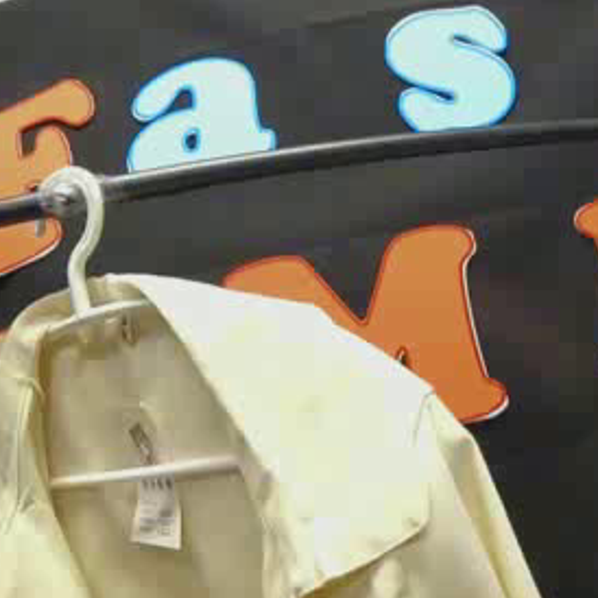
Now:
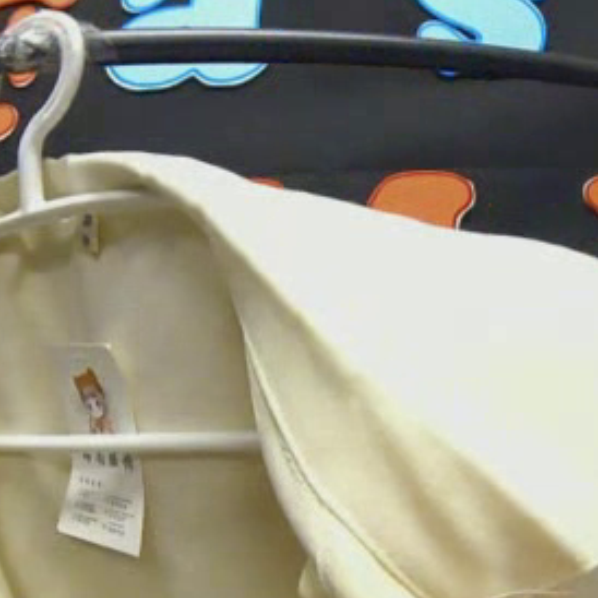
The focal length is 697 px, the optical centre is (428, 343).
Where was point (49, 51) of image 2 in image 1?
[77, 198]
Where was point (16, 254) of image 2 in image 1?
[76, 346]
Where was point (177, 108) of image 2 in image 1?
[198, 205]
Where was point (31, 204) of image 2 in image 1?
[82, 310]
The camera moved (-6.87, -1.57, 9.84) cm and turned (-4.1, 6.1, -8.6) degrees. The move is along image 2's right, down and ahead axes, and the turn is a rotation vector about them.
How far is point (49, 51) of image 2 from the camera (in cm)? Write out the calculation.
Same point in image 1: (77, 198)
Lens distortion: too large to triangulate
Depth by eye ~ 22.7 cm
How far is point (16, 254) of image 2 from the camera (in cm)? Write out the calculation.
Same point in image 1: (76, 346)
Lens distortion: too large to triangulate
Depth by eye ~ 25.7 cm
